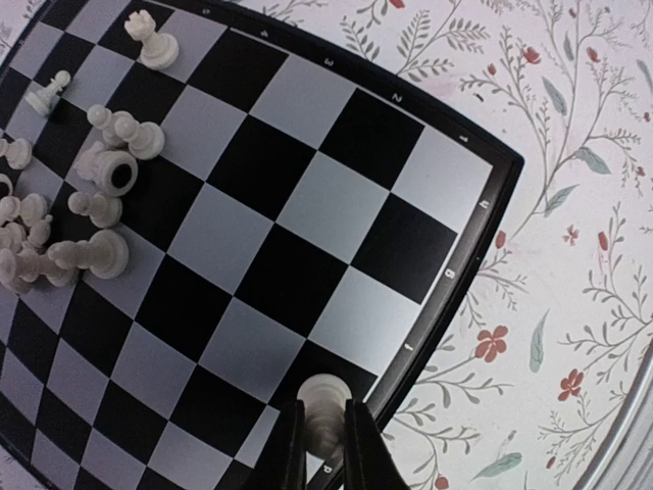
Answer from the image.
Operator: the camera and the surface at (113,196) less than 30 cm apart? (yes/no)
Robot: Yes.
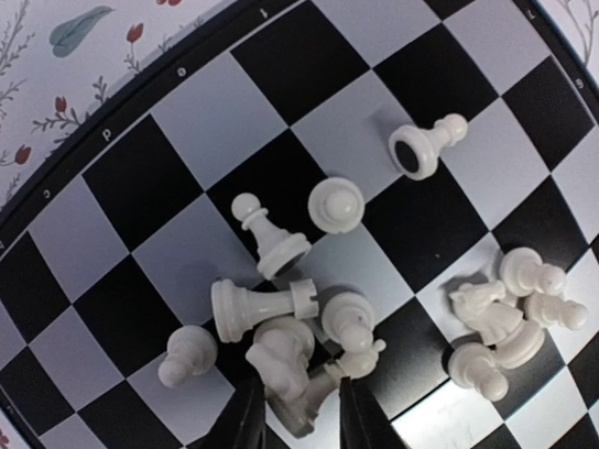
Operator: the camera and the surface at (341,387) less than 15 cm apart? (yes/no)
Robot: Yes.
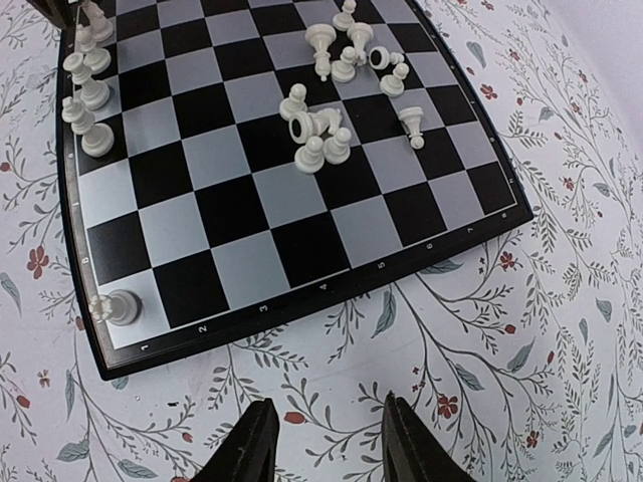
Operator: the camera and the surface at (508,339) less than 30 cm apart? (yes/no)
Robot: Yes.
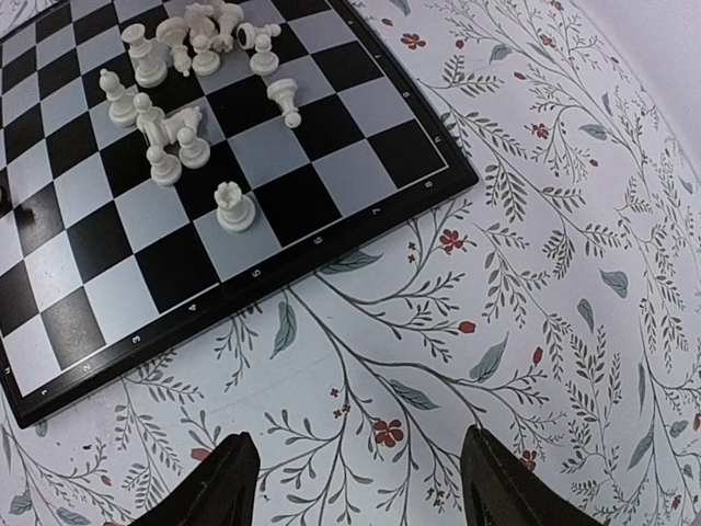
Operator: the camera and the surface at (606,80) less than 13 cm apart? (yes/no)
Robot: No.
